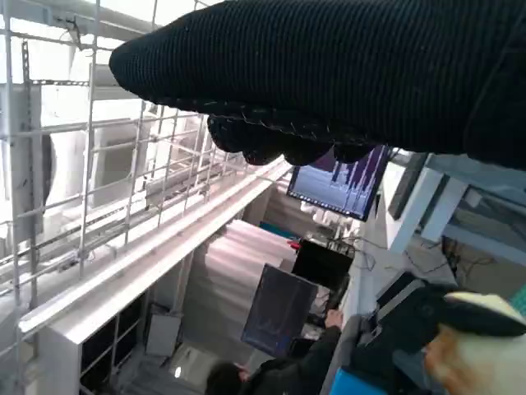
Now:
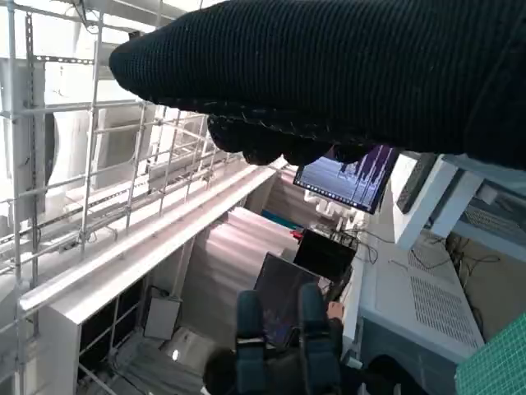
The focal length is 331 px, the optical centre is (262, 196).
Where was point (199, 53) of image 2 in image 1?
on the gripper
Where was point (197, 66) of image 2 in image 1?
on the gripper
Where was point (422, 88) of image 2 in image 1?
on the gripper
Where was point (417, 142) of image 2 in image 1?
on the gripper
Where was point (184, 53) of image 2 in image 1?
on the gripper
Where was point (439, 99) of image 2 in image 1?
on the gripper
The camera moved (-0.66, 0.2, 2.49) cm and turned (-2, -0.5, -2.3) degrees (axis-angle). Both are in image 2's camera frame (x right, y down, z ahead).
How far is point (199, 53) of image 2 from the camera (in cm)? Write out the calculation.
In image 1: it moves with the camera, so can't triangulate
Depth ≈ 7.2 cm
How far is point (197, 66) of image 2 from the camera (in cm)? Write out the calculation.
In image 1: it moves with the camera, so can't triangulate
Depth ≈ 7.3 cm
